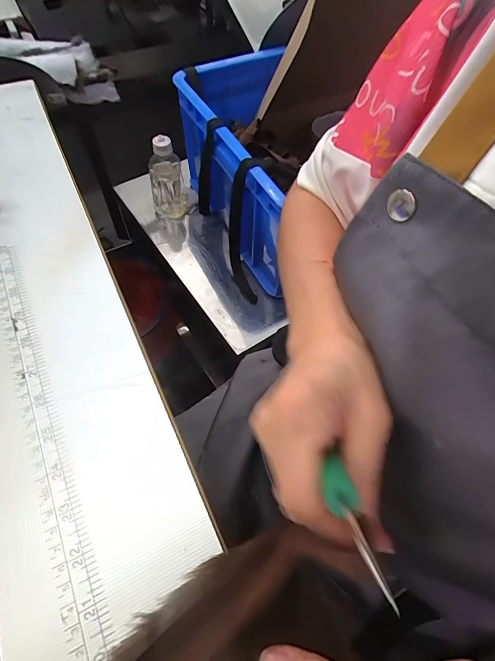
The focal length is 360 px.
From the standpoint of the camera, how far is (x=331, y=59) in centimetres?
59.9

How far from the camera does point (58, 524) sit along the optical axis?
0.210 meters

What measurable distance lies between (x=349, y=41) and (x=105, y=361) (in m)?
0.664

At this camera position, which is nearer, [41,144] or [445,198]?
[445,198]

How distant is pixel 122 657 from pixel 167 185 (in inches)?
25.67

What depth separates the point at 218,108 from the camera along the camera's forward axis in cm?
64.2

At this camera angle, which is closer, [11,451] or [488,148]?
[488,148]

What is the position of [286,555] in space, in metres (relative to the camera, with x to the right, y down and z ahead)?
(0.018, 0.106, 0.168)

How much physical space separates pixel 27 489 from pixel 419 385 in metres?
0.232

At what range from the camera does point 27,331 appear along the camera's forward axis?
27.2cm

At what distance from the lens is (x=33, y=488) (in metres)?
0.217

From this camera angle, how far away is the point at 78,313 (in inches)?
11.10

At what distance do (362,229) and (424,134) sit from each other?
5.8 centimetres

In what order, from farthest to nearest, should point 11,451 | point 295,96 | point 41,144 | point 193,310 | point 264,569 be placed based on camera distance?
point 193,310 > point 295,96 > point 41,144 > point 11,451 > point 264,569

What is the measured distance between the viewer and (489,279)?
14.0 cm

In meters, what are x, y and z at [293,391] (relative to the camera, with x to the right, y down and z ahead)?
(0.021, 0.028, 0.163)

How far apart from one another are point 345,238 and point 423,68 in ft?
0.318

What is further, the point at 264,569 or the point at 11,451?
the point at 11,451

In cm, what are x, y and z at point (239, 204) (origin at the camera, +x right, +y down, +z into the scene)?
(-1.2, -19.0, 53.8)

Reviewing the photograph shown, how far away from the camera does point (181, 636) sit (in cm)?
15.9

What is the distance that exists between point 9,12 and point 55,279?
0.560 metres

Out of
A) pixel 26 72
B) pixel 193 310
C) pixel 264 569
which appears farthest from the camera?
pixel 193 310

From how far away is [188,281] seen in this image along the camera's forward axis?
625 mm
